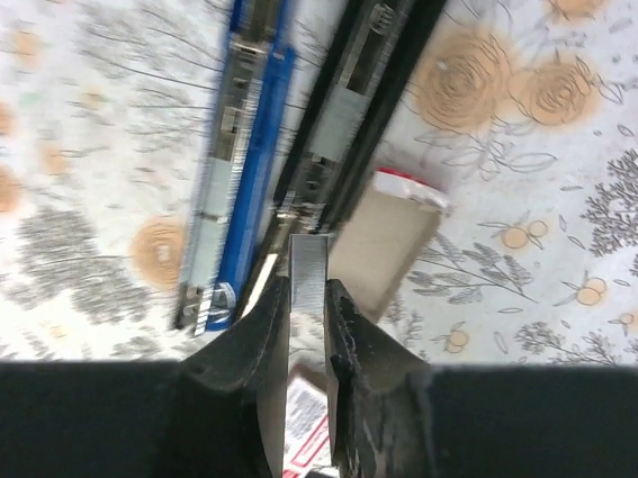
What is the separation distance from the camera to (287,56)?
0.194 m

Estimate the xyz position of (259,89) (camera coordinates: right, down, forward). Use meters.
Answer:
(-0.025, -0.063, 0.183)

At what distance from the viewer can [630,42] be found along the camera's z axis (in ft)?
0.602

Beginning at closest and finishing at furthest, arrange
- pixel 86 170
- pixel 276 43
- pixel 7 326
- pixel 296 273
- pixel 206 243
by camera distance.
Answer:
pixel 296 273, pixel 276 43, pixel 206 243, pixel 86 170, pixel 7 326

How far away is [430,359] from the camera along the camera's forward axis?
0.783ft

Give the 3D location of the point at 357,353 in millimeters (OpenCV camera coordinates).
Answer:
(7, 21, 83)

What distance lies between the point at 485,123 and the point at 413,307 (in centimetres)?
9.7

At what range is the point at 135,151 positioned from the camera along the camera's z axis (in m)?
0.223

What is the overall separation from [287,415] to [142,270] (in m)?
0.113

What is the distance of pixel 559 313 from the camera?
0.728 ft

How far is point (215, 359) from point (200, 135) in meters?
0.161

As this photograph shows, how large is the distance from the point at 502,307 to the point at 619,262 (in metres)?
0.057

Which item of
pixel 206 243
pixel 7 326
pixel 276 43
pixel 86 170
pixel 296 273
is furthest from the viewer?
pixel 7 326

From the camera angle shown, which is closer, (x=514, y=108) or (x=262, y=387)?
(x=262, y=387)

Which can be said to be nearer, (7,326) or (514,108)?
(514,108)

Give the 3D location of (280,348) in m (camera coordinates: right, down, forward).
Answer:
(-0.008, 0.022, 0.091)

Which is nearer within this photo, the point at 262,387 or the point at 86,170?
the point at 262,387

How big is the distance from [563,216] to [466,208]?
0.045 meters

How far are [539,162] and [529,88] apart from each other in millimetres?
34

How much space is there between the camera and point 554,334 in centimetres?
22.6

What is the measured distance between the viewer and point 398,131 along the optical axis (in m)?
0.205

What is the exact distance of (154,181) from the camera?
0.744ft

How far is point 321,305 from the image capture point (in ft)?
0.478
